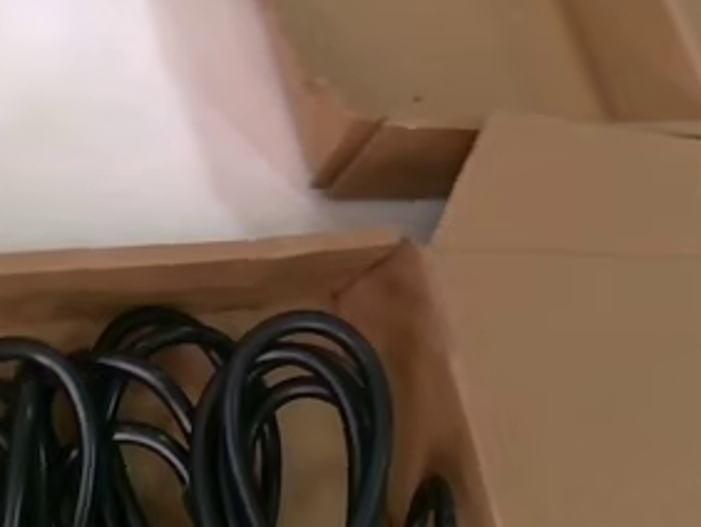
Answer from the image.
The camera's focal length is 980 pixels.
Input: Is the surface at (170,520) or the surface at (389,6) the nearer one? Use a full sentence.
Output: Of the surface at (389,6) and the surface at (170,520), the one nearer the lens is the surface at (170,520).
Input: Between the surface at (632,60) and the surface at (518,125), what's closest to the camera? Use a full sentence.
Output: Of the two, the surface at (632,60) and the surface at (518,125), the one nearest the camera is the surface at (518,125).
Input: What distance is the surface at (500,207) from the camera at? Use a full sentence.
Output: Measured from the camera, the surface at (500,207) is 34.4 cm away.
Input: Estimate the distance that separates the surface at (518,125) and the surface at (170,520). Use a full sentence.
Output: The surface at (518,125) and the surface at (170,520) sit about 17.8 cm from each other.
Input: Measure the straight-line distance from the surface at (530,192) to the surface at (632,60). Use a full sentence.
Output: Measured point to point, the surface at (530,192) and the surface at (632,60) are 14.9 cm apart.
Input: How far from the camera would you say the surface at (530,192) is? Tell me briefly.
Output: The camera depth at the surface at (530,192) is 35.2 cm.
